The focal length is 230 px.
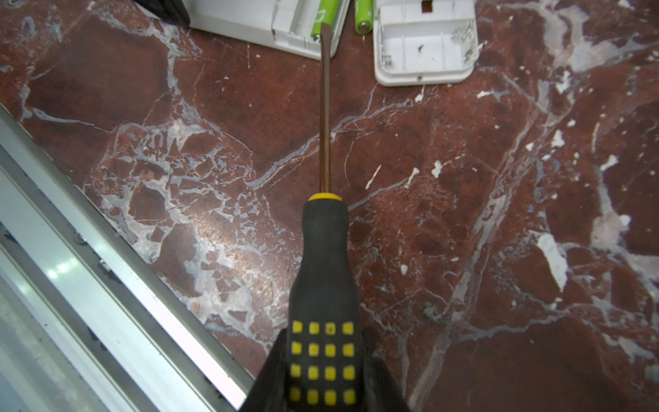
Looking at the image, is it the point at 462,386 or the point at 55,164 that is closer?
the point at 462,386

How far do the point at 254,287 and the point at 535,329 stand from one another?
15.0cm

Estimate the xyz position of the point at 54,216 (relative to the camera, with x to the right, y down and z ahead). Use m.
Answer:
(-0.165, 0.005, 0.144)

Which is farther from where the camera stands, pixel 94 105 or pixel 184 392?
pixel 94 105

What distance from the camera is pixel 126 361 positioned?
0.430 ft

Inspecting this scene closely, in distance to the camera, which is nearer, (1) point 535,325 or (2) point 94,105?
(1) point 535,325

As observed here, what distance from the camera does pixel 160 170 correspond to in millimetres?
142

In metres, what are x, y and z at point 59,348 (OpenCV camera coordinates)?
(-0.151, 0.076, 0.133)

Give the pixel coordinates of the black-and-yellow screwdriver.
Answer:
(324, 278)

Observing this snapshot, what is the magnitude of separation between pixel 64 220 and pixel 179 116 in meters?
0.093

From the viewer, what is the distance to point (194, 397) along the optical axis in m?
0.127

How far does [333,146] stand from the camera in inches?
5.38

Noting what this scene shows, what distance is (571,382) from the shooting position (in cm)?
11.7

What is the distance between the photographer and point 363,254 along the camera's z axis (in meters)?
0.129

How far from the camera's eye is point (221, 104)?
14.3cm

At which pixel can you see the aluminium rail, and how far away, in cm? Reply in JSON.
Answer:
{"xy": [89, 249], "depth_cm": 14.1}

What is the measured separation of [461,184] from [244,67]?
145 mm

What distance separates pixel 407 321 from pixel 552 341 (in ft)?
0.241

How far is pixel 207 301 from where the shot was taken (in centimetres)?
13.2
